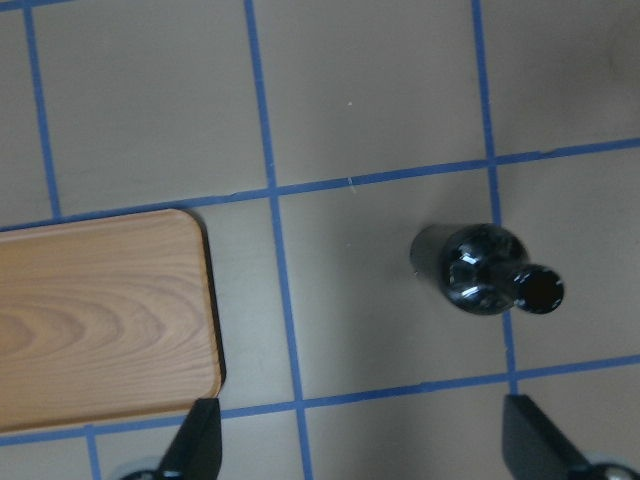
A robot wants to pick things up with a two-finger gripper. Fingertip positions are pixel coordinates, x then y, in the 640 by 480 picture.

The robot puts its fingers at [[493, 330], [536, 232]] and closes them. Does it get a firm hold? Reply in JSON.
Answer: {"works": true}

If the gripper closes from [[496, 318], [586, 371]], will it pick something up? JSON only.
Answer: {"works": false, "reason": "slips"}

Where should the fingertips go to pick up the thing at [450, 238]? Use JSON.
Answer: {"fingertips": [[498, 318], [526, 243]]}

